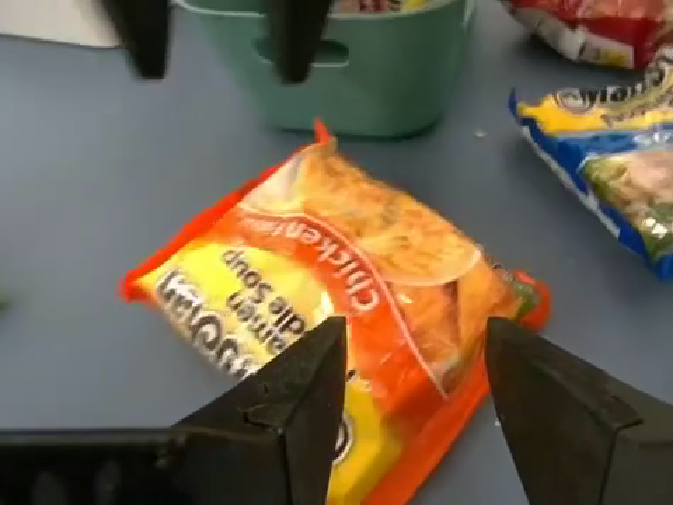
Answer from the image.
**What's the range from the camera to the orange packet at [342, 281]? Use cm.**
About 16.0 centimeters.

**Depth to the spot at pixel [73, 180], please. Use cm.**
Estimated at 28.3 centimeters.

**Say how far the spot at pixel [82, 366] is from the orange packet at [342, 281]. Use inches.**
I'd say 5.1 inches.

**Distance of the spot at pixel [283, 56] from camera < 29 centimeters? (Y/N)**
Y

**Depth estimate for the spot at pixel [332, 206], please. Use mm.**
176 millimeters, roughly.

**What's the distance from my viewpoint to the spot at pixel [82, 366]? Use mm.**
Looks like 207 millimeters.

